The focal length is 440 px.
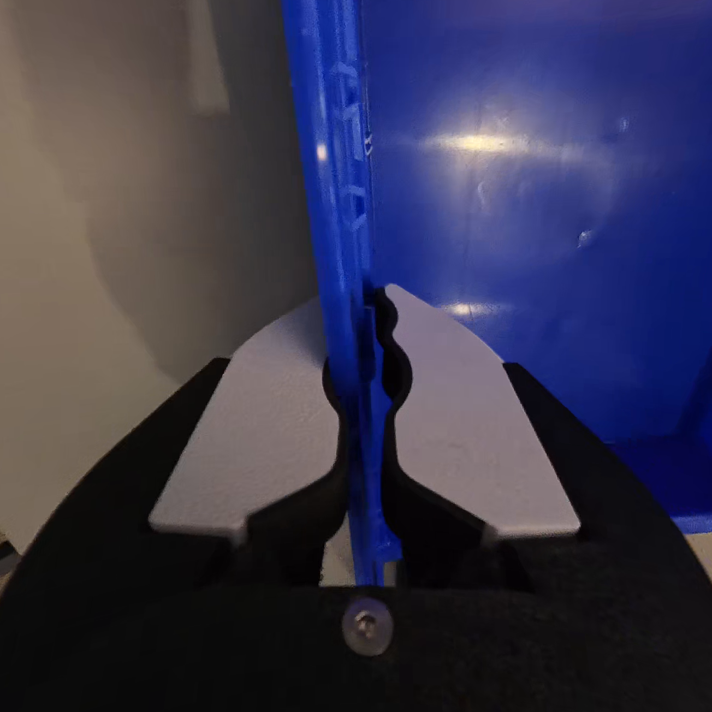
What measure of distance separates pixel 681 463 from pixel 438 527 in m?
0.24

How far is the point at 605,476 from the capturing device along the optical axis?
0.07 meters

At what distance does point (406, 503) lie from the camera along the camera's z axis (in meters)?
0.07

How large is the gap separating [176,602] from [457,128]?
163mm

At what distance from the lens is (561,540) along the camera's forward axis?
0.06 m

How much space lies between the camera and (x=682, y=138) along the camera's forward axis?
0.16m

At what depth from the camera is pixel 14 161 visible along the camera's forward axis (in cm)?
15.9

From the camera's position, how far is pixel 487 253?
0.19 m

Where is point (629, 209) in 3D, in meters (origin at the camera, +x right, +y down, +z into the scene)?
(0.117, -0.063, 0.177)

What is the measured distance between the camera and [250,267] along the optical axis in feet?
0.61

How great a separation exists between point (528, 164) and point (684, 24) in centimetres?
6.6

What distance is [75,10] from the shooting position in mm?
132

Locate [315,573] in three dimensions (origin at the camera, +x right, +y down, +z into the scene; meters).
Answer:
(-0.021, 0.119, 0.259)

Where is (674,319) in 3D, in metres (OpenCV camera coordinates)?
(0.157, -0.019, 0.208)

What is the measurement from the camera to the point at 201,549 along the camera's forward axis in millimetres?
64
